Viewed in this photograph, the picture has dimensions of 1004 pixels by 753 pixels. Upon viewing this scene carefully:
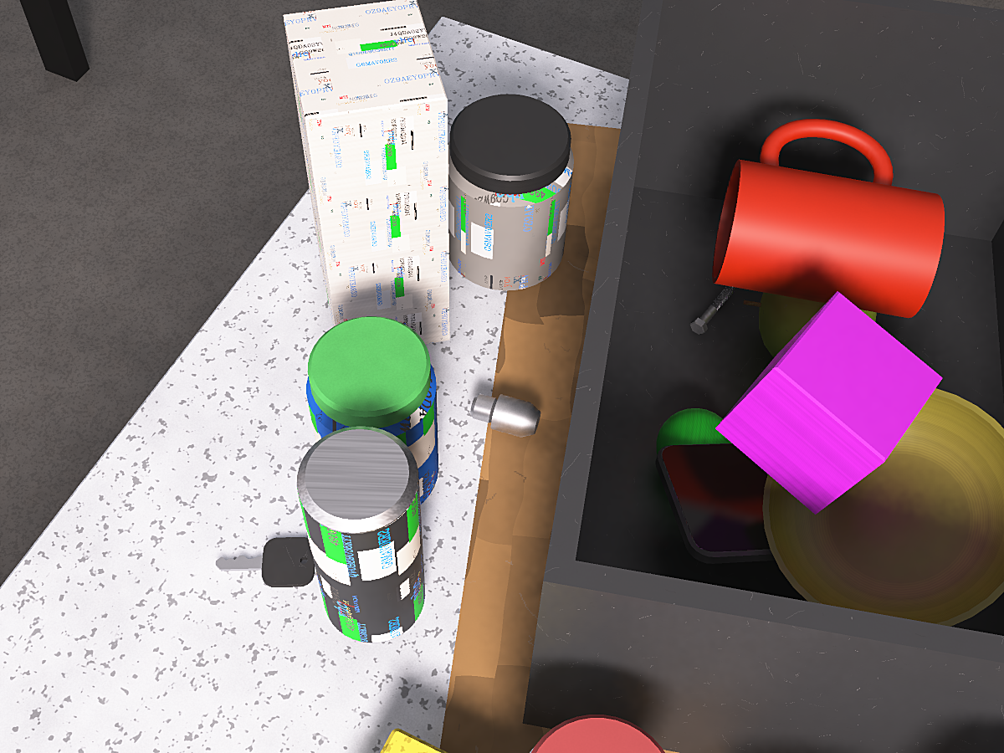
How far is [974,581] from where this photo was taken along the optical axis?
539 mm

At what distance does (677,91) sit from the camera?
0.713 metres

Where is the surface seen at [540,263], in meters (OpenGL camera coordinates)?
(0.024, 0.069, -0.717)

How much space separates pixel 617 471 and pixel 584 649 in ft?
0.605

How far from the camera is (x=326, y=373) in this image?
0.567 meters

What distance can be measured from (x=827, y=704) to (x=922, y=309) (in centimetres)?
32.6

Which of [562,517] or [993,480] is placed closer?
[562,517]

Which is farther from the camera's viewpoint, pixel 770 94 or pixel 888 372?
pixel 770 94

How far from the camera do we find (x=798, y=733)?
1.729ft

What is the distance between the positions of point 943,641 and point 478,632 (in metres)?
0.250

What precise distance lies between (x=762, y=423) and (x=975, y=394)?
0.768 feet

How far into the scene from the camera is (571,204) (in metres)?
0.779

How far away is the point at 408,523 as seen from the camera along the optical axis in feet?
1.697

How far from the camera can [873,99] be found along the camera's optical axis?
27.24 inches

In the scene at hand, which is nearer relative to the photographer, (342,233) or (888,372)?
(888,372)

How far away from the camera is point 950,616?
527mm

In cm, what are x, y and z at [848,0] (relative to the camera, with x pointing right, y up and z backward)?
(18.9, 20.5, -64.1)
